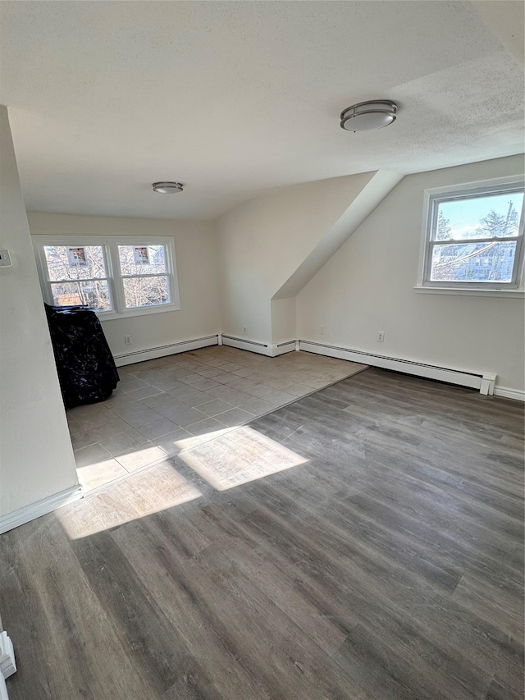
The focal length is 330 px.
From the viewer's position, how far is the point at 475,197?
3.32 m

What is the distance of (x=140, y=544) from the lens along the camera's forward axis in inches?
70.1

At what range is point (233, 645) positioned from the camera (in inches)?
51.6

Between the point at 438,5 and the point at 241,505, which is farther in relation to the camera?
the point at 241,505

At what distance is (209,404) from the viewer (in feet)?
11.4

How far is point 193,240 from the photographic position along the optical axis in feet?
17.1

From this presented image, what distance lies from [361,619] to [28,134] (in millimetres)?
3040

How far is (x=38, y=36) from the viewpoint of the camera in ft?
3.76

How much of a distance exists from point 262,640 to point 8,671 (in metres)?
0.94

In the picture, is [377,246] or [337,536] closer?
[337,536]

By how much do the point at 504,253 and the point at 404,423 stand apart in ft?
6.36

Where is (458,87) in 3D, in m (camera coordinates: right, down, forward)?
(0.96, -1.29, 1.63)

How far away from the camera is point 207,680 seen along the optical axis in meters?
1.20

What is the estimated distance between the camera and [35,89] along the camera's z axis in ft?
4.82

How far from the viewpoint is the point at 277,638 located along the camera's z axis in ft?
4.37

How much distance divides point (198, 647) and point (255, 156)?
3.03 meters

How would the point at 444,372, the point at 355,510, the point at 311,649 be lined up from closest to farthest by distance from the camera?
the point at 311,649 → the point at 355,510 → the point at 444,372

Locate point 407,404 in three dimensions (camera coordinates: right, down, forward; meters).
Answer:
(1.45, 0.55, 3.32)

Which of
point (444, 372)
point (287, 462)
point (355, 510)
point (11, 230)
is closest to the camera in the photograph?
point (11, 230)

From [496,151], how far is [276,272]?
8.40ft

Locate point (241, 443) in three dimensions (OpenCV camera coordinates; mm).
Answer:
(-172, 771, 2729)

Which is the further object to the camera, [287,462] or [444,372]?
[444,372]

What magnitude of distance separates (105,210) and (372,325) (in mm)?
3649
